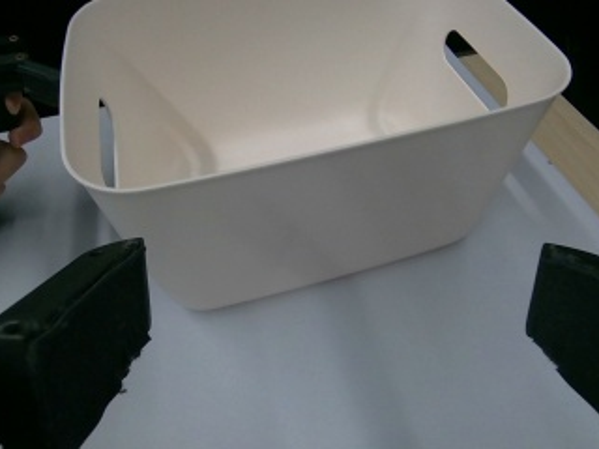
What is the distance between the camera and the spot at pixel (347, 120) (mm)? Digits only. 398
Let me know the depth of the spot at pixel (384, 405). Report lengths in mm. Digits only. 257
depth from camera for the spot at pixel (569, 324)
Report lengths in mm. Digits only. 76
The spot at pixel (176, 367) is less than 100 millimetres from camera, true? no
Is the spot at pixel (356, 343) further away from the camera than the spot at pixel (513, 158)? yes
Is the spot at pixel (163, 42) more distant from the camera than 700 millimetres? no
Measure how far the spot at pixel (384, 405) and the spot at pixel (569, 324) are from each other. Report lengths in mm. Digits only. 205
